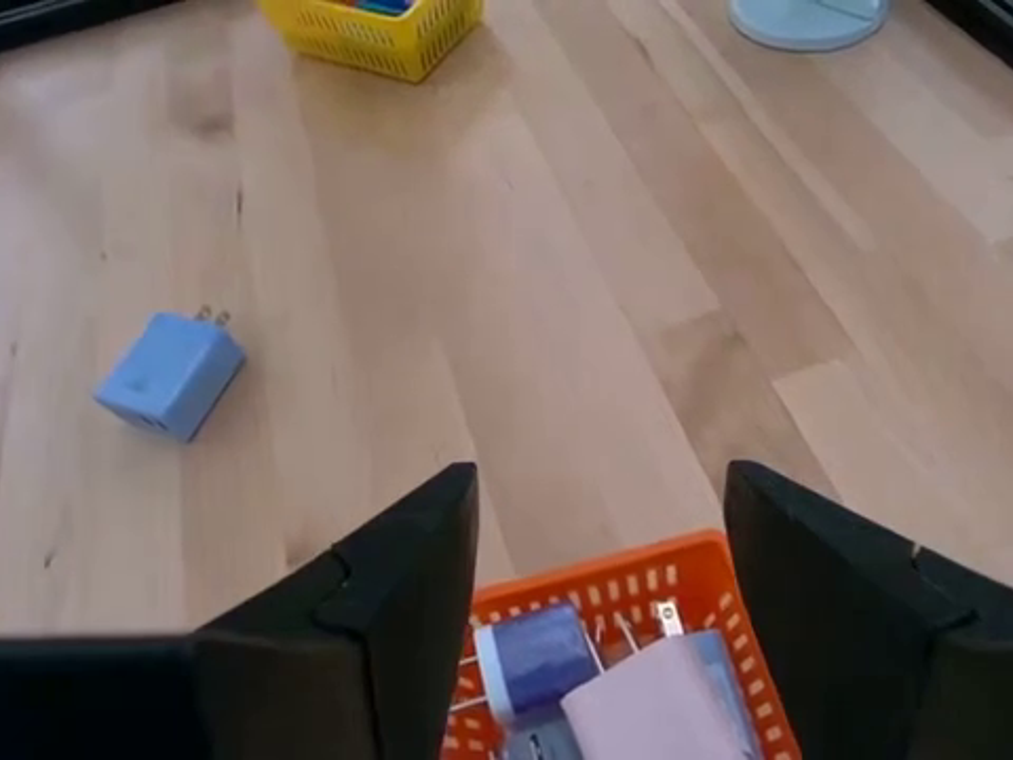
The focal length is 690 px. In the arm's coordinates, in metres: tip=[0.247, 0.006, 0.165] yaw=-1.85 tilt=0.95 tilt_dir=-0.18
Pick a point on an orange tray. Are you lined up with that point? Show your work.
Orange tray: pixel (678, 568)
Spot straight below the gripper: (635, 640)
Offset right in the image ≈ 0.015 m
Offset up in the image ≈ 0.029 m
Image right, in the arm's axes = (cos(yaw), sin(yaw)) = (cos(-1.85), sin(-1.85)) = (-0.276, -0.961)
Image up, in the arm's axes = (-sin(yaw), cos(yaw)) = (0.961, -0.276)
Move = offset right · image right + offset up · image up = 0.015 · (-0.276, -0.961) + 0.029 · (0.961, -0.276) = (0.024, -0.022) m
Goal = tip + move = (0.247, 0.006) + (0.024, -0.022) = (0.271, -0.016) m
Distance to move = √(0.024² + (-0.022)²) = 0.033 m
Lined up (within 0.02 m)? 0.033 ≥ 0.02, so no
